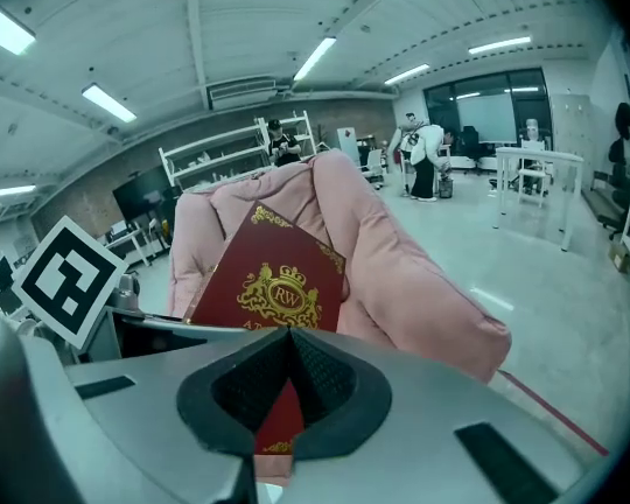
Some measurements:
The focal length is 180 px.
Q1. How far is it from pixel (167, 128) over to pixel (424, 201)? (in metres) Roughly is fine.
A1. roughly 4.90m

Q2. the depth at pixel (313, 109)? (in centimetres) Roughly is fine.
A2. roughly 349cm

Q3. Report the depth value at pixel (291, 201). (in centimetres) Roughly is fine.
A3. roughly 56cm

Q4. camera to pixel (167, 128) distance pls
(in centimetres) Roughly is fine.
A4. roughly 235cm

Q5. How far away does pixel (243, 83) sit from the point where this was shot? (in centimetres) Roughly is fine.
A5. roughly 218cm

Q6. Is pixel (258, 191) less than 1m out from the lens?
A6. yes

